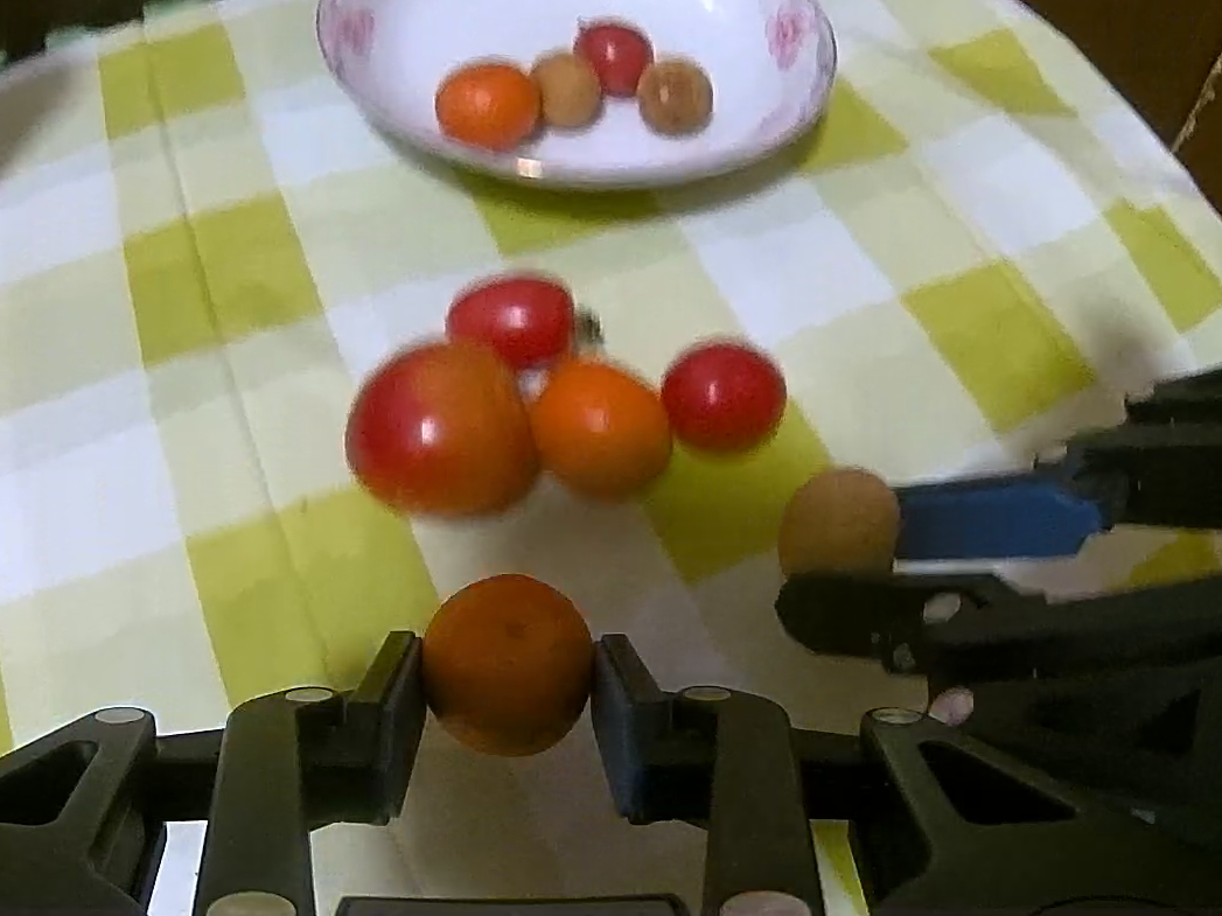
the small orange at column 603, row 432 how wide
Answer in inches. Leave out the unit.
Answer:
1.4
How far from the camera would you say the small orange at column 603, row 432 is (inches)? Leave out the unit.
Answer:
8.0
